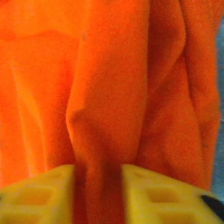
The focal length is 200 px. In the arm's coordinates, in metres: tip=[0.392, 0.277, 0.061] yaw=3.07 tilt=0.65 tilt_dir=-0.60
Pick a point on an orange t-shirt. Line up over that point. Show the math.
Orange t-shirt: pixel (101, 78)
Going straight down, the gripper lands at: (98, 173)
Error right in the image ~ 0.000 m
Error up in the image ~ 0.044 m
Image right, in the arm's axes = (cos(yaw), sin(yaw)) = (cos(3.07), sin(3.07)) = (-0.997, 0.072)
Image up, in the arm's axes = (-sin(yaw), cos(yaw)) = (-0.072, -0.997)
Move = error right * image right + error up * image up = 0.000 * (-0.997, 0.072) + 0.044 * (-0.072, -0.997) = (-0.003, -0.044) m
Goal = tip + move = (0.392, 0.277) + (-0.003, -0.044) = (0.389, 0.233) m
Length of the move = sqrt((-0.003)**2 + (-0.044)**2) = 0.044 m
Lined up to begin with (within 0.02 m)? 0.044 >= 0.02, so no
